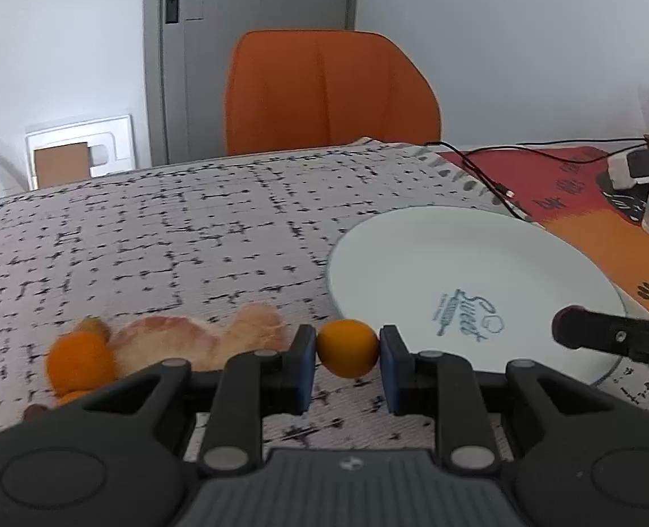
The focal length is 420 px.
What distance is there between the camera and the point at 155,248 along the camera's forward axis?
33.2 cm

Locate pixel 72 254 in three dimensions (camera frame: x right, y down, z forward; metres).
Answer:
(-0.221, -0.004, 0.322)

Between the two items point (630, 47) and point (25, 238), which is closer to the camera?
point (25, 238)

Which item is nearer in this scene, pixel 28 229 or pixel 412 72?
pixel 28 229

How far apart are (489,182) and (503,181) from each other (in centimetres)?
5.1

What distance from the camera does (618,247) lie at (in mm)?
387

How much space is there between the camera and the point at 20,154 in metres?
1.346

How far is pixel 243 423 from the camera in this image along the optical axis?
0.239 ft

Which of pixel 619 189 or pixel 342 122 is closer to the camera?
pixel 619 189

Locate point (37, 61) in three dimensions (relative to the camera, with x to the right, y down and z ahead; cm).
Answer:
(-111.6, -74.1, 119.3)

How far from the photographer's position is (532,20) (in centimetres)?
81.9

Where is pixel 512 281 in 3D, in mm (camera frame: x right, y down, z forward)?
(147, 16, 307)

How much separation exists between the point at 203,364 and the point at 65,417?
16.6 centimetres

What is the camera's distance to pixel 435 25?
1.159m

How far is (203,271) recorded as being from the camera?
309mm

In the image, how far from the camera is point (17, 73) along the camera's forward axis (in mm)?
1178

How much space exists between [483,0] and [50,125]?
160.0cm

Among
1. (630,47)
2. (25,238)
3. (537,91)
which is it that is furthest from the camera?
(537,91)

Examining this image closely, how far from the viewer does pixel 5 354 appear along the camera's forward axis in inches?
8.56

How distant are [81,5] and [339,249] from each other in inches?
62.20

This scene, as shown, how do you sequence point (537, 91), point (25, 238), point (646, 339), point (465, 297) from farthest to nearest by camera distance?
point (537, 91) > point (25, 238) > point (465, 297) > point (646, 339)

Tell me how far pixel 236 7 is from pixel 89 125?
0.738 m

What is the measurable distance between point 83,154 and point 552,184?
158.0 cm
